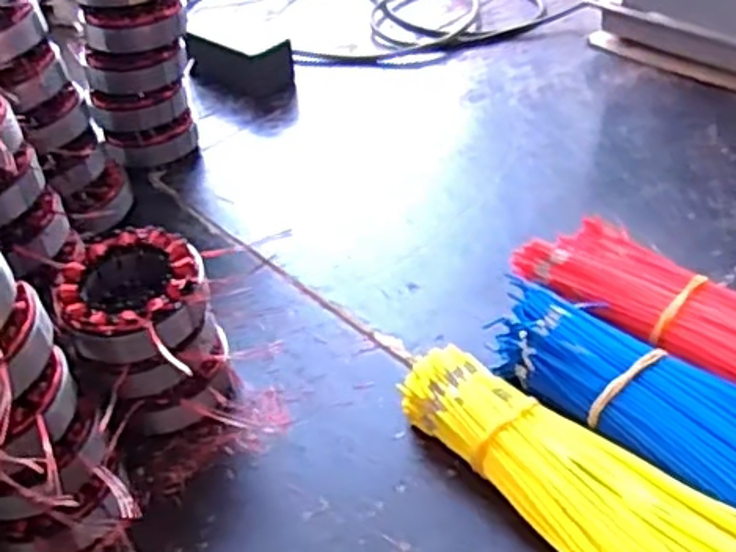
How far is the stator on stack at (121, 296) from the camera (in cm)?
53.6
